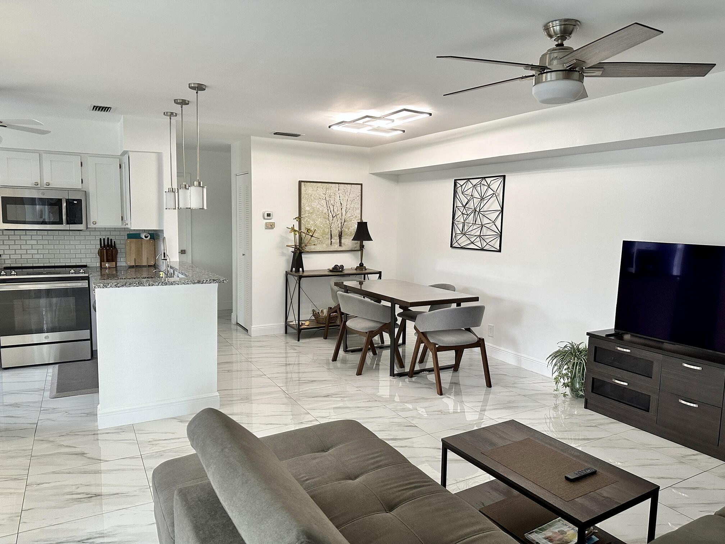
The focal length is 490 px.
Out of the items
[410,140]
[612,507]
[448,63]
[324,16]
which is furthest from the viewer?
[410,140]

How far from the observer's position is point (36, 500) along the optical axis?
265cm

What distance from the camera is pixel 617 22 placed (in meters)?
2.37

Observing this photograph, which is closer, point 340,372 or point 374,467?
point 374,467

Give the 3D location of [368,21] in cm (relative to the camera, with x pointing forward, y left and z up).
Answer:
(245, -3, 124)

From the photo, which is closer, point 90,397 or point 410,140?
point 90,397

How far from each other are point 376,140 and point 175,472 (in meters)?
4.90

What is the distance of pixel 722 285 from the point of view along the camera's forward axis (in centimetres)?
335

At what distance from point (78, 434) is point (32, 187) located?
2869 mm

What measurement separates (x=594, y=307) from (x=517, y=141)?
1.70 meters

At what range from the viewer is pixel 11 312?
15.6 ft

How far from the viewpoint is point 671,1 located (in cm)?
213

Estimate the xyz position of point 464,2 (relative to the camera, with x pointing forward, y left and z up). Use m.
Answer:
(2.22, -0.46, 1.21)

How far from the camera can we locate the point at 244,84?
3.62 m

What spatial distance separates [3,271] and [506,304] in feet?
17.4

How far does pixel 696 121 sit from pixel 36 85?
189 inches

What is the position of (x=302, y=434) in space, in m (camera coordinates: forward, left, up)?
(2.46, 0.30, -0.81)

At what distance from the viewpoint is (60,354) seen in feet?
16.4

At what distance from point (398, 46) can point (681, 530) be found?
2620 mm

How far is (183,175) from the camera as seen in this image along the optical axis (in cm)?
689

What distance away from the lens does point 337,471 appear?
2.11 m

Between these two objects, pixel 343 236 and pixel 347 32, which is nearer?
pixel 347 32

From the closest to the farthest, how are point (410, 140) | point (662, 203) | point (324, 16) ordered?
point (324, 16), point (662, 203), point (410, 140)
